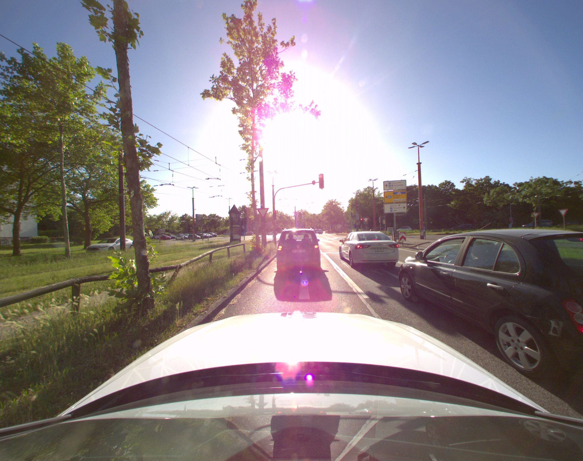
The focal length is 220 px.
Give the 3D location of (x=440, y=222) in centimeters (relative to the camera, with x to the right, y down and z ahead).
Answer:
(4208, -205, 6331)

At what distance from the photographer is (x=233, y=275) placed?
265 inches

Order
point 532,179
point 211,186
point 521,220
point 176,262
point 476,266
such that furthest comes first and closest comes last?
point 521,220 > point 532,179 > point 211,186 > point 176,262 > point 476,266

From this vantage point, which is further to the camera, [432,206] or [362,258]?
[432,206]

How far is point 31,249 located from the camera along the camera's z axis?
92.0ft

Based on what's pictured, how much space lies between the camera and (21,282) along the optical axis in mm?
6737

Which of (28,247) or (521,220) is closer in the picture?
(28,247)

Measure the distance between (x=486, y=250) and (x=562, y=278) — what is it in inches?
40.8

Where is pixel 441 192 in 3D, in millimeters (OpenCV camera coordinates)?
(40342, -10014, 60149)

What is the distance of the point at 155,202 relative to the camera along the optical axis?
29.9 meters

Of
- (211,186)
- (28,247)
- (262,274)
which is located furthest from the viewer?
(28,247)

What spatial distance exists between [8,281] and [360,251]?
40.1ft

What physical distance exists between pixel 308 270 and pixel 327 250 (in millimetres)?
8083

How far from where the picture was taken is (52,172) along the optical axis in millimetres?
21168

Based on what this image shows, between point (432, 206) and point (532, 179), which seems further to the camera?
point (432, 206)

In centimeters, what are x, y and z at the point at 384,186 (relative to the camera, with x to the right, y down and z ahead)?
(906, -426, 2226)

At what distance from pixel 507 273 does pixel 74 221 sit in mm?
50142

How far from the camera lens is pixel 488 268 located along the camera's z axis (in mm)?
2759

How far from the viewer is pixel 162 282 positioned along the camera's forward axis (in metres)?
3.86

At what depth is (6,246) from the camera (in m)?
28.5

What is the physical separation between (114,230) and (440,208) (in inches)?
3306

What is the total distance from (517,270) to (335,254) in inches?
440

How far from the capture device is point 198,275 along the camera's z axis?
5.34 m
